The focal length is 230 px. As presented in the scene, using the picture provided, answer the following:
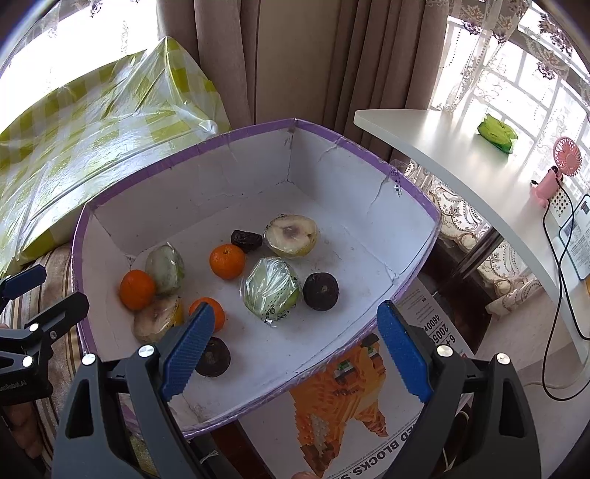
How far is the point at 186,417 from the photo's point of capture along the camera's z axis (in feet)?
0.461

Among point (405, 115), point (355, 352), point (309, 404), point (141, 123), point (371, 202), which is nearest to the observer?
point (309, 404)

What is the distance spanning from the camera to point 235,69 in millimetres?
380

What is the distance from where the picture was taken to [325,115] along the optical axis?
2.530 ft

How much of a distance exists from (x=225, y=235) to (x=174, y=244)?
7.4cm

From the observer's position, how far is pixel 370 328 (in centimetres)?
12.0

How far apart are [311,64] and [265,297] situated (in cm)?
74.8

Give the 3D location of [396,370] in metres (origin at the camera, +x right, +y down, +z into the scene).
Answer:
(0.110, 0.139, 0.206)

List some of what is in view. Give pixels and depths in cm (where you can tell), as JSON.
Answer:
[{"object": "plastic-wrapped green fruit", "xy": [271, 291], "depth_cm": 21.3}, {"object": "white desk", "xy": [461, 173], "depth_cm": 23.9}, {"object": "pink fan", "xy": [557, 170]}, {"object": "dark date", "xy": [246, 240], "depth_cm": 26.2}]

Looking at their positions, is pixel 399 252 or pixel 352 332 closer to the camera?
pixel 352 332

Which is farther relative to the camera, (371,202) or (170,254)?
(371,202)

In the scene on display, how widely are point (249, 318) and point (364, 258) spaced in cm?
16.6

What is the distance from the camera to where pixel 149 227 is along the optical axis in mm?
251

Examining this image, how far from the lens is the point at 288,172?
1.182ft

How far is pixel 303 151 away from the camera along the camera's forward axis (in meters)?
0.314

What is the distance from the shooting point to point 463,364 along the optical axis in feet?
0.183

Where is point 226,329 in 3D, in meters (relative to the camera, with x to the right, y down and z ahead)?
(-0.075, 0.091, 0.223)

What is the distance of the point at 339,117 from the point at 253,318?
0.752 m
